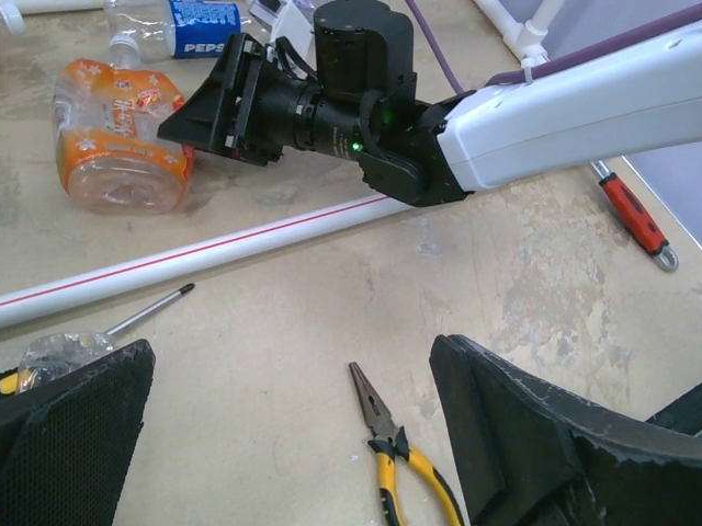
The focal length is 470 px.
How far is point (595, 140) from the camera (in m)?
0.283
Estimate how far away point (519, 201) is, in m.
0.561
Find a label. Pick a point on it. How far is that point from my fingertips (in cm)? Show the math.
Where the fingertips would meet: pixel (301, 343), depth ≈ 14.8 cm
Label: pixel (207, 21), depth ≈ 52.7 cm
Ahead = object depth − fingertip depth = 52.7 − 14.8 = 37.9 cm
Right of the fingertips ≈ -12.4 cm
Down from the fingertips ≈ -29.8 cm
Distance = √(ahead² + right² + down²) = √(37.9² + (-12.4)² + (-29.8)²) = 49.8 cm
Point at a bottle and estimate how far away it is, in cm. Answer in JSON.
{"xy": [123, 169], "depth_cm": 39.8}
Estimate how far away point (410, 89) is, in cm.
36.7
